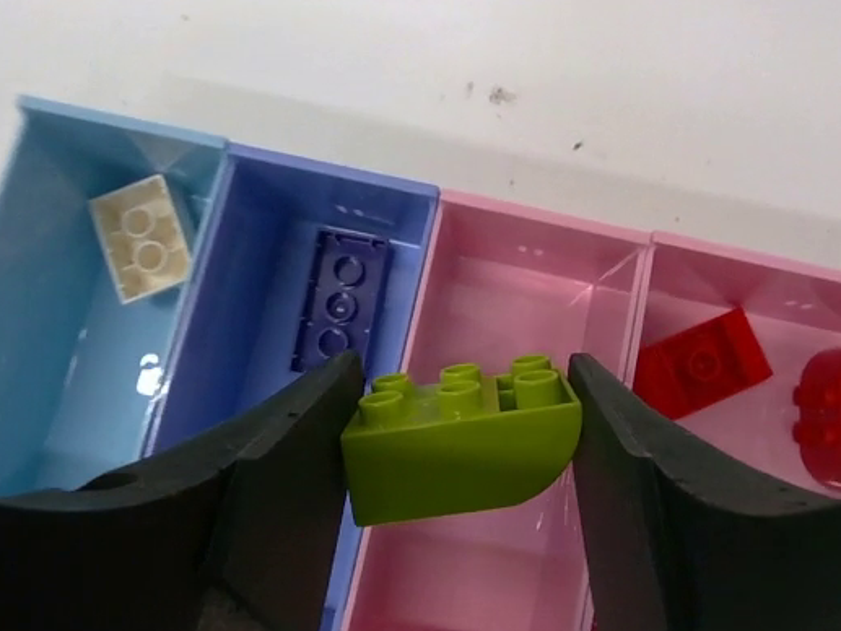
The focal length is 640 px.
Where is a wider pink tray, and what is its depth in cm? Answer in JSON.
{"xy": [479, 596], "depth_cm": 26.3}
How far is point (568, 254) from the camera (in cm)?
24.9
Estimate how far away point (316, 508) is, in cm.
11.3
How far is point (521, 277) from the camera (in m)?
0.285
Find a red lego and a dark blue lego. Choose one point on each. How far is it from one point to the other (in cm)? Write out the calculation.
Red lego: pixel (713, 360), depth ≈ 26.3 cm
Dark blue lego: pixel (352, 262), depth ≈ 27.8 cm
Offset across the image ≈ 15.8 cm
Depth offset = 27.8 - 26.3 = 1.5 cm
Total distance = sqrt(offset across the image^2 + depth offset^2) = sqrt(15.8^2 + 1.5^2) = 15.9 cm
